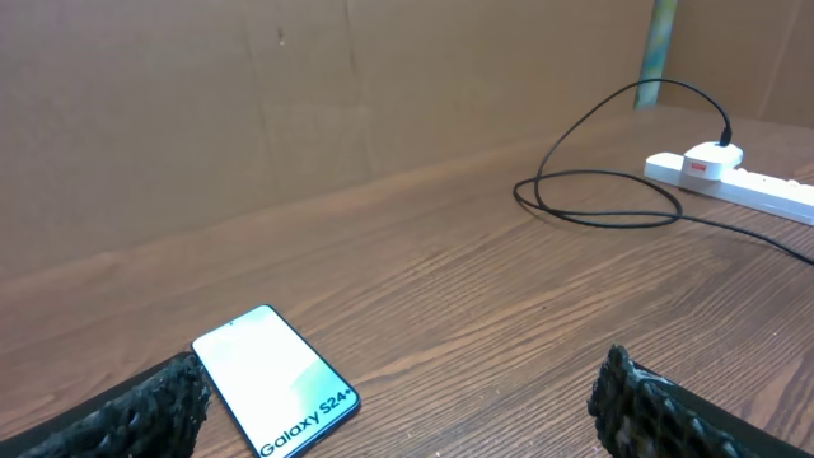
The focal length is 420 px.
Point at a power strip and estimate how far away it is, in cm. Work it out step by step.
Pixel: (702, 172)
Edge pixels: (727, 200), (741, 153)
Size in the image = sqrt((741 - 727)^2 + (200 - 153)^2) = 49 px
Physical size: about 6.3 cm
Distance from the camera = focal length * physical size / size in the image = 420 * 6.3 / 49 = 54.0 cm
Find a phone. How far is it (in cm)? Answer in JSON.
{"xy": [289, 396], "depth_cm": 28.9}
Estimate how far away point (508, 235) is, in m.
0.490
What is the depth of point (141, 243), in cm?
53.2
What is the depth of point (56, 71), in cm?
43.4
